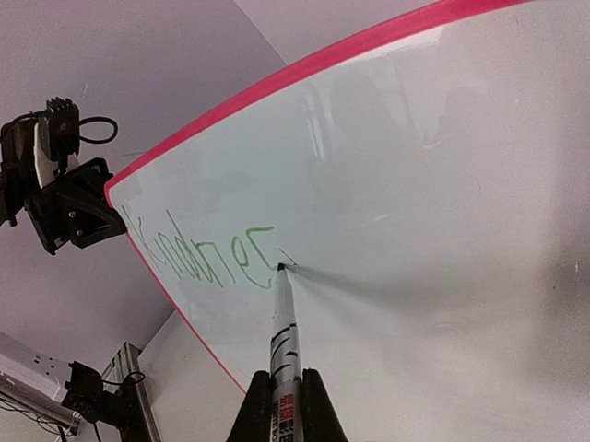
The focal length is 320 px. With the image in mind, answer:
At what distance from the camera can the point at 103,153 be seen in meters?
0.56

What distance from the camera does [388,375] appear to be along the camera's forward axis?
148mm

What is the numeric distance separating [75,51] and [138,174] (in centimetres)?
54.1

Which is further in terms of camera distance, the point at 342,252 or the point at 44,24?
the point at 44,24

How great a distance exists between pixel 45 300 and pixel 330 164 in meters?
0.71

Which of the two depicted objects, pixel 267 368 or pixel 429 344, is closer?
pixel 429 344

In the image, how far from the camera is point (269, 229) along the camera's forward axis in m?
0.14

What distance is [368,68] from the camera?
7.5 centimetres

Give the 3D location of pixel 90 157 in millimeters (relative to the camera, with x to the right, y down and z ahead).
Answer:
(-393, -128, 542)

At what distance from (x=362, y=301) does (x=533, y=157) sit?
0.09m

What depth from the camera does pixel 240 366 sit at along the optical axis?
26.8 centimetres

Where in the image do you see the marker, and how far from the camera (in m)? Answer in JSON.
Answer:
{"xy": [284, 322], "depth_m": 0.109}

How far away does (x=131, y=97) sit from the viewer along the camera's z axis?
0.56 meters

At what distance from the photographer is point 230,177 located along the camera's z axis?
0.13m

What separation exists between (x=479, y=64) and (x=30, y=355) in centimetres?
62.0

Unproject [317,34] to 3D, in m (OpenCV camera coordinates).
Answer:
(0.061, -0.391, 0.581)

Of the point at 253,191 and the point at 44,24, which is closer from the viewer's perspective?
the point at 253,191

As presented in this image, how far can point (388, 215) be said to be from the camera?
0.10m
